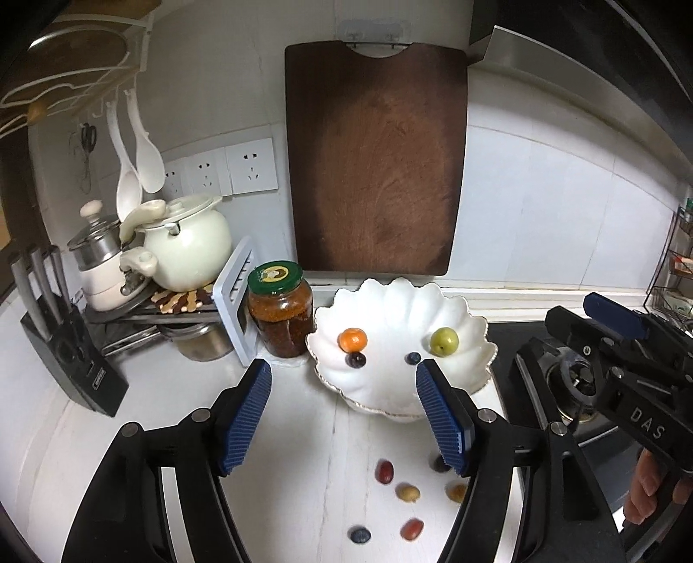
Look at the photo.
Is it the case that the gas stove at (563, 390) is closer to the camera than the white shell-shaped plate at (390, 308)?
Yep
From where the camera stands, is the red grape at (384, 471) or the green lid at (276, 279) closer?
The red grape
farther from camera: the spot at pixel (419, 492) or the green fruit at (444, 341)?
The green fruit at (444, 341)
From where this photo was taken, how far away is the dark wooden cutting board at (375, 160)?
0.357 m
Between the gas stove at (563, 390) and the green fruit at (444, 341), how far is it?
0.227 m
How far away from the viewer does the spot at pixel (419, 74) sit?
0.270 m
